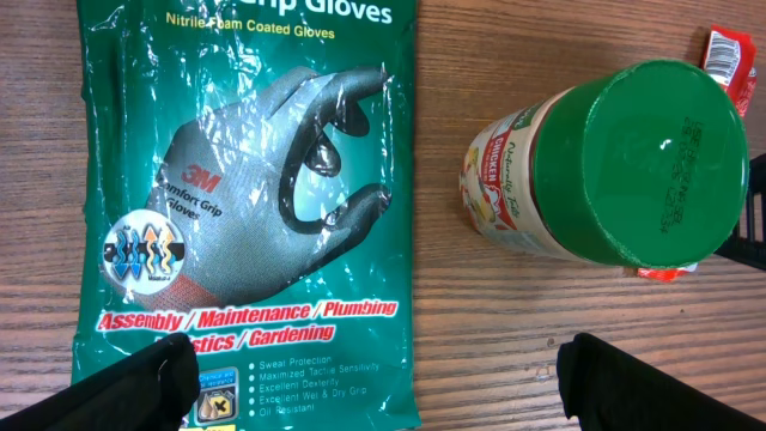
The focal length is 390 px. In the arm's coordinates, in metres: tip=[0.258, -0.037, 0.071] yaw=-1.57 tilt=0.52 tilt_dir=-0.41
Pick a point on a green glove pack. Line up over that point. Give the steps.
Green glove pack: at (248, 93)
Where the gripper would land: (343, 298)
Gap right in the image: about -0.039 m
Gap up in the image: about 0.083 m
Image right, in the arm's axes = (cos(yaw), sin(yaw)) = (cos(-1.57), sin(-1.57)) = (0.001, -1.000)
Image up, in the arm's axes = (-sin(yaw), cos(yaw)) = (1.000, 0.001)
Move = gap right * image right + gap up * image up = -0.039 * (0.001, -1.000) + 0.083 * (1.000, 0.001) = (0.083, 0.039) m
Goal = tip + move = (0.258, -0.037) + (0.083, 0.039) = (0.341, 0.002) m
Distance to move = sqrt(0.083^2 + 0.039^2) = 0.092 m
Lined up to begin with (within 0.02 m)? 0.092 >= 0.02, so no
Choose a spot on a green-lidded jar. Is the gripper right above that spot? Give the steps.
Green-lidded jar: at (605, 172)
Where the gripper would land: (343, 298)
Gap right in the image: about 0.070 m
Gap up in the image: about 0.047 m
Image right, in the arm's axes = (cos(yaw), sin(yaw)) = (cos(-1.57), sin(-1.57)) = (0.001, -1.000)
Image up, in the arm's axes = (-sin(yaw), cos(yaw)) = (1.000, 0.001)
Move = gap right * image right + gap up * image up = 0.070 * (0.001, -1.000) + 0.047 * (1.000, 0.001) = (0.047, -0.070) m
Goal = tip + move = (0.258, -0.037) + (0.047, -0.070) = (0.305, -0.107) m
Distance to move = sqrt(0.047^2 + (-0.070)^2) = 0.084 m
Lined up (within 0.02 m)? 0.084 >= 0.02, so no
